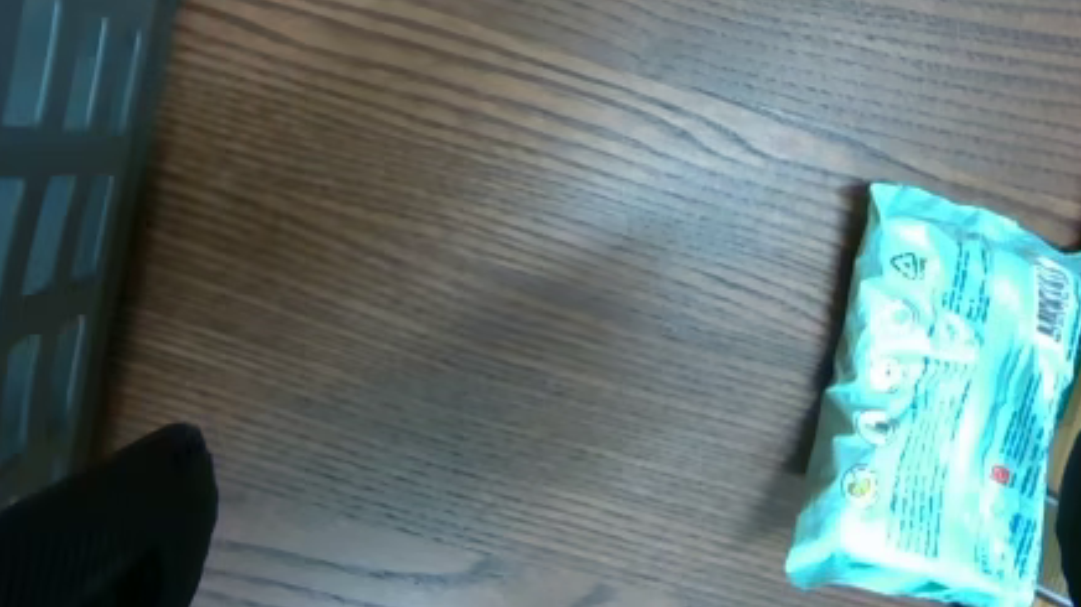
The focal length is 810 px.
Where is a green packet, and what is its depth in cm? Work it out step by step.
Pixel: (973, 301)
Edges: (835, 382), (1052, 431)
Apparent size = sqrt((1052 - 835)^2 + (431 - 382)^2) = 222 px
Physical size ≈ 6.8 cm
Depth = focal length * physical size / apparent size = 810 * 6.8 / 222 = 24.8 cm
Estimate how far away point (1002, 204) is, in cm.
27.7
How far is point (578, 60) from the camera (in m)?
0.263
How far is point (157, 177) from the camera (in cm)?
25.1
